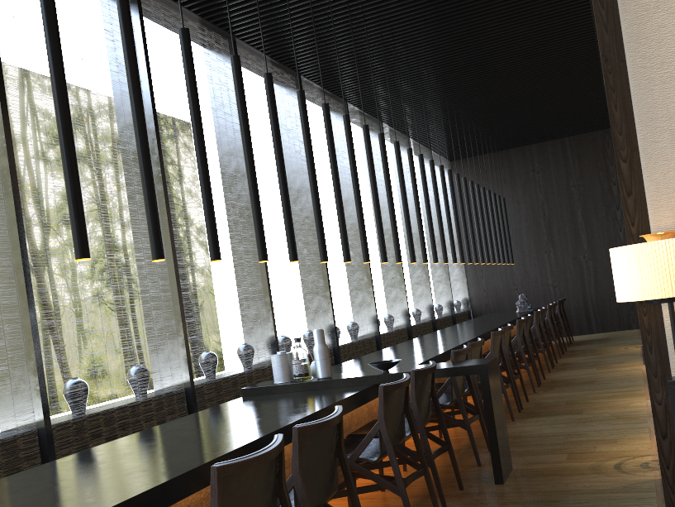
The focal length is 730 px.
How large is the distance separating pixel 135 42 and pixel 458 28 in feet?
11.8

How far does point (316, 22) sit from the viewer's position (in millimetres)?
7096

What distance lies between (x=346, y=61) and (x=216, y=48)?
66.3 inches

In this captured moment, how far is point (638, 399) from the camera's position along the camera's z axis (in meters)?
6.74

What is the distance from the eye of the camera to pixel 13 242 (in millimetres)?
4228

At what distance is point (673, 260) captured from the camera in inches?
102

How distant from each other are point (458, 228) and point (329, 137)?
4303 mm

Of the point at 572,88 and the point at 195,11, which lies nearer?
the point at 195,11

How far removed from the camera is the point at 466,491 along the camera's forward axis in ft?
14.6

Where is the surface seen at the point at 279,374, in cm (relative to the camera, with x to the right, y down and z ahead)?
(-41, 86, 518)

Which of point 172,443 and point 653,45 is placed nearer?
point 653,45

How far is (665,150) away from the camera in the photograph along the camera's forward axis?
3058 millimetres

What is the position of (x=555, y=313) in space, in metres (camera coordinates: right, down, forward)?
(3.59, 0.99, 11.99)

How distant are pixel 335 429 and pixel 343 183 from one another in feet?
22.1

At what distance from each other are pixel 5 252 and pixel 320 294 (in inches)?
175

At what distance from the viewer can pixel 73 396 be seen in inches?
180

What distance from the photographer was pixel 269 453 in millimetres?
2354

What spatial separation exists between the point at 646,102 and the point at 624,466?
8.16 feet

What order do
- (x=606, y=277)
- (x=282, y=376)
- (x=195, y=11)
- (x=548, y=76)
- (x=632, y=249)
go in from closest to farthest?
(x=632, y=249)
(x=282, y=376)
(x=195, y=11)
(x=548, y=76)
(x=606, y=277)

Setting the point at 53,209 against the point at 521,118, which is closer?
the point at 53,209

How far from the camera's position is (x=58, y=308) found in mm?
22260

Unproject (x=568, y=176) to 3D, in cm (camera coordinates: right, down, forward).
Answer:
(458, -152, 1463)

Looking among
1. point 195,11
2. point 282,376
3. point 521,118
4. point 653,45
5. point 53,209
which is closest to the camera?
point 653,45
